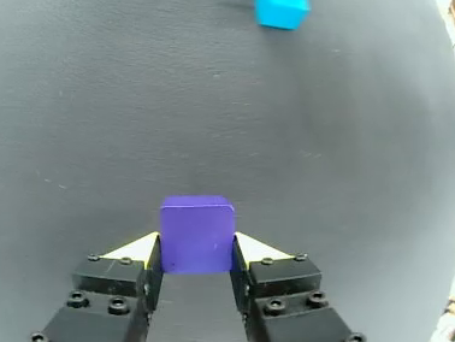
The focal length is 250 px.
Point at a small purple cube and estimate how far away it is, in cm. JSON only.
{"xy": [198, 234], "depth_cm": 10.1}
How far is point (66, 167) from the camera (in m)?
0.156
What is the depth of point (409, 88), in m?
0.195
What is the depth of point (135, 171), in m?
0.161
